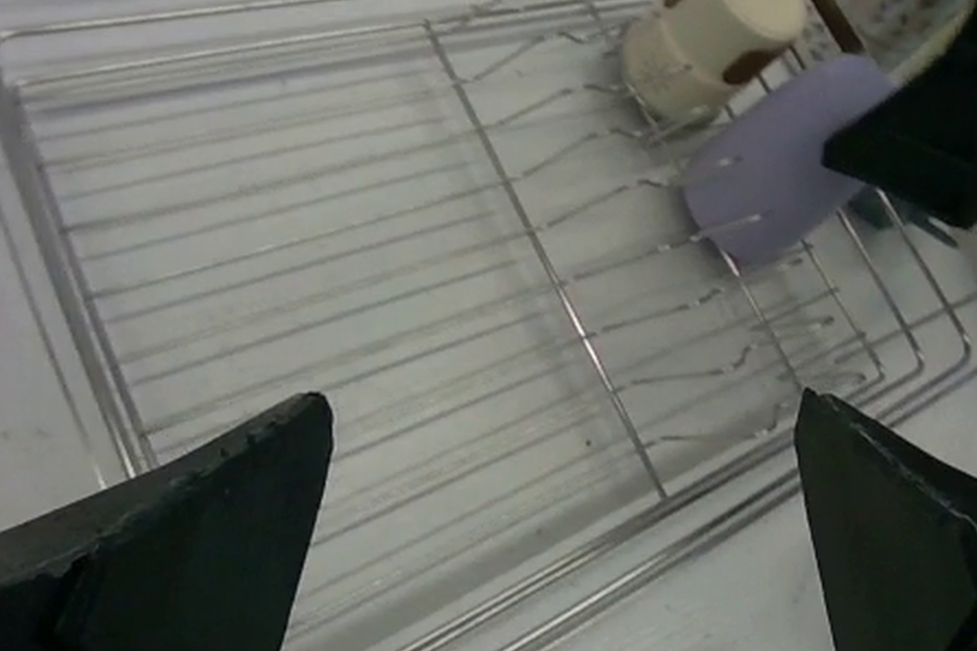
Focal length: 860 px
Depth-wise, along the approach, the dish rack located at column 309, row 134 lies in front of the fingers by 26.8 cm.
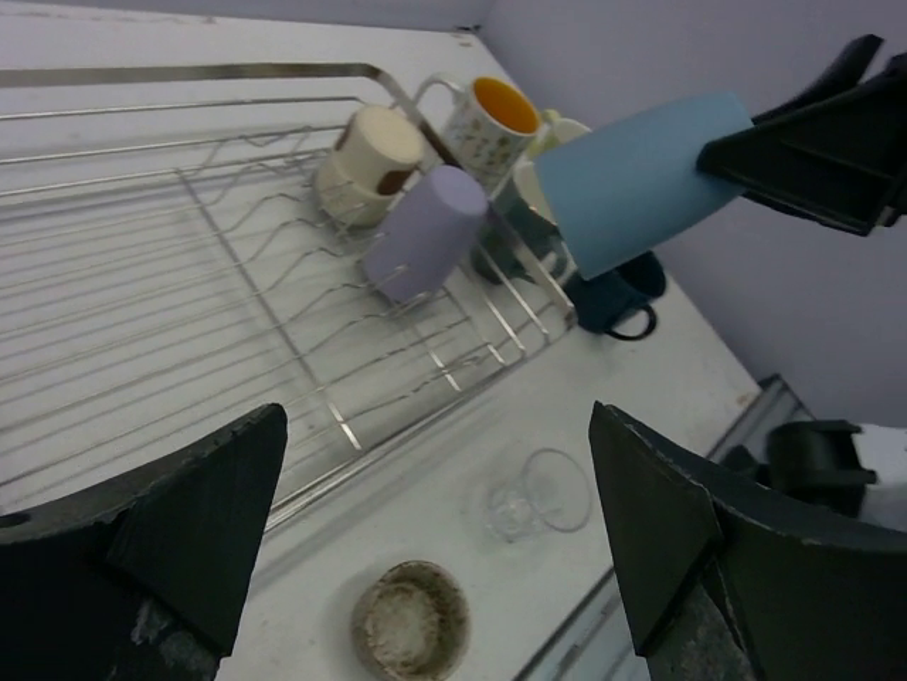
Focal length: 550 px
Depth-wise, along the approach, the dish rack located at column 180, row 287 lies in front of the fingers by 23.7 cm.
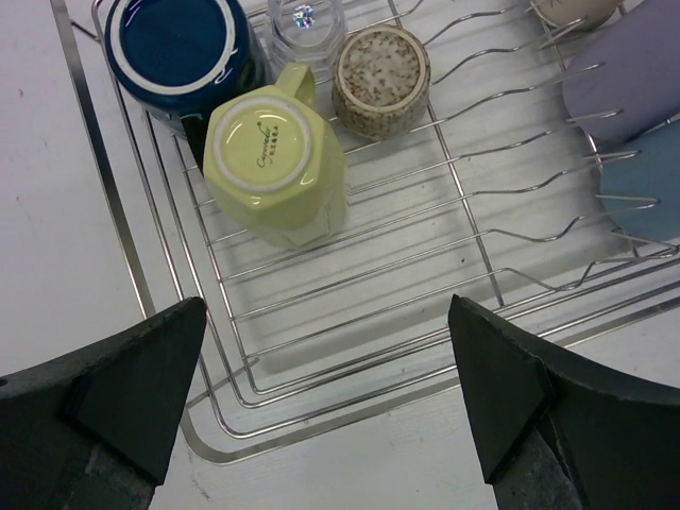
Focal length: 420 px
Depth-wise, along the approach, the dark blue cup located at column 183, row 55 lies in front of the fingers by 16.1 cm.
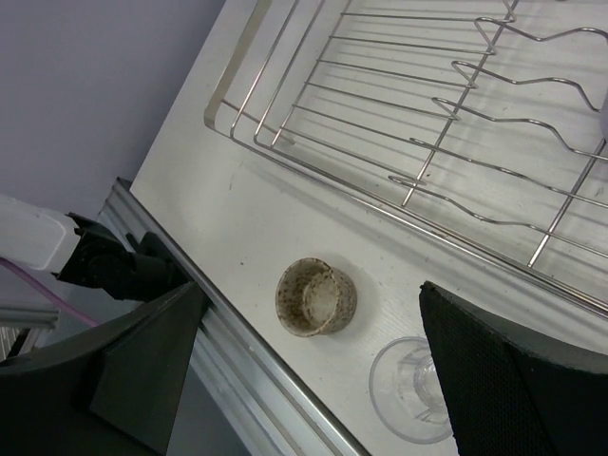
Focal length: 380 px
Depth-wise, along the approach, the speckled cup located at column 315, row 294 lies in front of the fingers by 11.2 cm.
